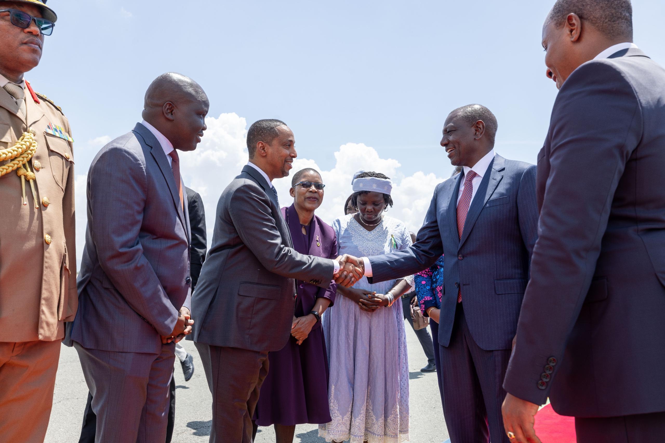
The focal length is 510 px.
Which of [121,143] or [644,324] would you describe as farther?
[121,143]

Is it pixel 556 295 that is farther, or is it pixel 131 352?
pixel 131 352

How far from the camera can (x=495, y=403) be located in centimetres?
271

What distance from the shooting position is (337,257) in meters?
4.95

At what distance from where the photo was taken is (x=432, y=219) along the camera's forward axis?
11.9 ft

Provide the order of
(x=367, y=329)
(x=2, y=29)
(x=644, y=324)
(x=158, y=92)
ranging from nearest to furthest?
(x=644, y=324) < (x=2, y=29) < (x=158, y=92) < (x=367, y=329)

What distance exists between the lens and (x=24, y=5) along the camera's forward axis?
239 cm

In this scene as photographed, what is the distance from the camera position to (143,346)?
8.20 feet

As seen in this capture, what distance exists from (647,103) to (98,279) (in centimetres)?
245

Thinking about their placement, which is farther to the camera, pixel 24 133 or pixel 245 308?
pixel 245 308

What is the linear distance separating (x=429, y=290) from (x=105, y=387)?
243cm

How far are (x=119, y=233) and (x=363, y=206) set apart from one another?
2980 millimetres

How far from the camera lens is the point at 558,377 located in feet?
5.58

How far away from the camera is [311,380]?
4.37 m

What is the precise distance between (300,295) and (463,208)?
5.91 ft

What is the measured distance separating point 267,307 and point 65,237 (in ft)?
4.24

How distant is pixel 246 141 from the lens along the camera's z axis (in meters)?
3.85

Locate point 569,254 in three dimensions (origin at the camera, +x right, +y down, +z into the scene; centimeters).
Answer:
(71, 10, 153)

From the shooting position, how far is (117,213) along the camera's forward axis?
97.0 inches

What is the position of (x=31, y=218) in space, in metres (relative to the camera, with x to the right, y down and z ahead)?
(-1.32, -0.01, 2.24)

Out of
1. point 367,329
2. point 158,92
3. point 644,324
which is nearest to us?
point 644,324

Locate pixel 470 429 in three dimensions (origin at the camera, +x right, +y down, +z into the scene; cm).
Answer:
(79, 119, 291)

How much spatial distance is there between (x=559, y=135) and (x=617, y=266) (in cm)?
44
